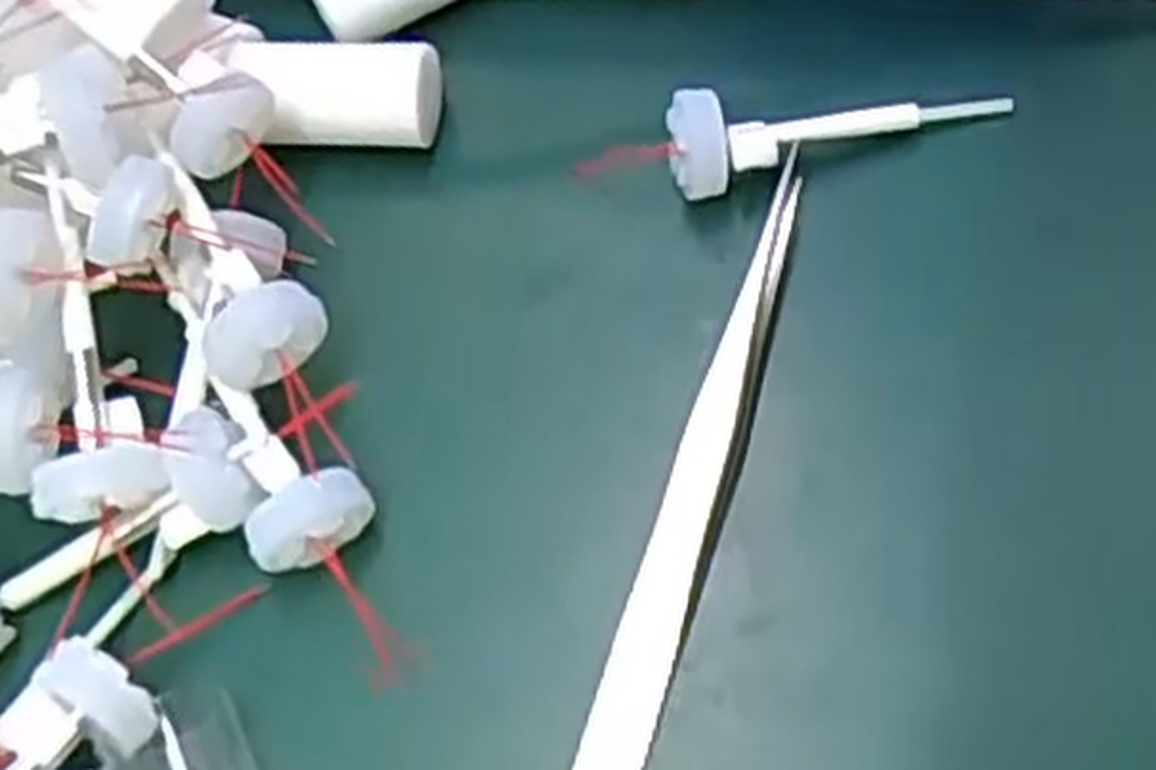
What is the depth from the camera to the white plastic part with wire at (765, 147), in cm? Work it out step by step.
Edge pixels: (577, 172), (1013, 103)
True span across the view ≈ 8.5 cm
Apparent span = √((1013 - 577)² + (172 - 103)²) = 441 px
Focal length ≈ 1490 px
Distance from the camera = focal length · true span / apparent span = 1490 · 8.5 / 441 = 28.7 cm
